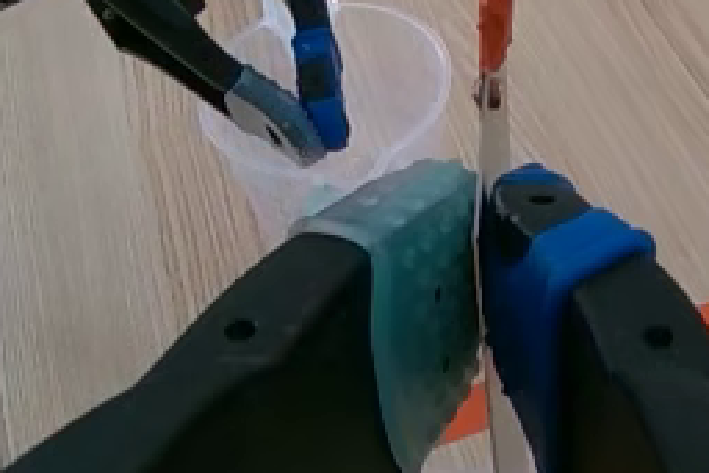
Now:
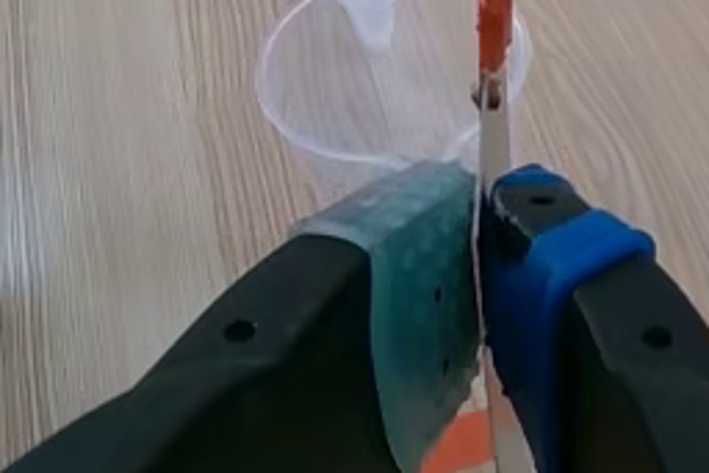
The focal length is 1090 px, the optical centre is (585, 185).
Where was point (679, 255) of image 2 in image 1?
hidden
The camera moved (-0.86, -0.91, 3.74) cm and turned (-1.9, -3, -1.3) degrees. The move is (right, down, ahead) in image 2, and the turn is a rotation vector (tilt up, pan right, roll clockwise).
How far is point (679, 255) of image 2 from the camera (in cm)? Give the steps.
Match in image 1: hidden, so can't triangulate
Depth ~ 42.2 cm
